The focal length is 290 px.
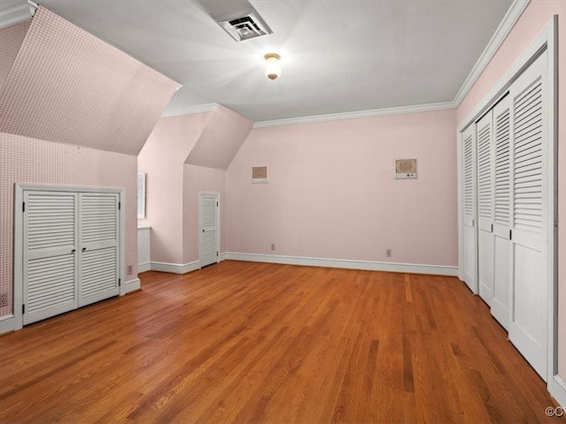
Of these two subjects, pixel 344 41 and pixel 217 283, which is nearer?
pixel 344 41

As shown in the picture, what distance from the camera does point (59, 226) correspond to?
324 centimetres

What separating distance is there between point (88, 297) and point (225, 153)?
3468 millimetres

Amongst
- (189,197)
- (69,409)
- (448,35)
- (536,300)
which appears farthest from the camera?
(189,197)

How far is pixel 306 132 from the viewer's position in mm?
5658

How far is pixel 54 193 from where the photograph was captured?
320cm

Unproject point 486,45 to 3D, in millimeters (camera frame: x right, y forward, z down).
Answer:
(2116, 2911, -1731)

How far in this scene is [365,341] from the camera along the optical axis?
2.56 m

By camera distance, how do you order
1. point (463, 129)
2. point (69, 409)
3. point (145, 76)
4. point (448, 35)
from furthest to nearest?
point (463, 129) → point (145, 76) → point (448, 35) → point (69, 409)

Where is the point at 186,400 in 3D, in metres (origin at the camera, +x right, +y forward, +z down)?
(-0.60, 1.79, 1.17)

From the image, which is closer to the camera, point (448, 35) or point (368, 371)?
point (368, 371)

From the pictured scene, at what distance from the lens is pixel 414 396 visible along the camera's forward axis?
179 cm

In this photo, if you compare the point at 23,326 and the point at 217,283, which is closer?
the point at 23,326

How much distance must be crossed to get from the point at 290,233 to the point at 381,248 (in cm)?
177

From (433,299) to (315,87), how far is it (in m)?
3.30

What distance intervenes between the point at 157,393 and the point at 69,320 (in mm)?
1938

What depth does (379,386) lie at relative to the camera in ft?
6.24

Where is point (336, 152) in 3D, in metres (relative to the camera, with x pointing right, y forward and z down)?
(1.03, 5.43, -1.14)

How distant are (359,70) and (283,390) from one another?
3511mm

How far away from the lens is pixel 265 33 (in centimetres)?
275

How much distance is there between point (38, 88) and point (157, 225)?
294 centimetres

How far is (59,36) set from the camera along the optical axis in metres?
2.58

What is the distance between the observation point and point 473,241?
376cm
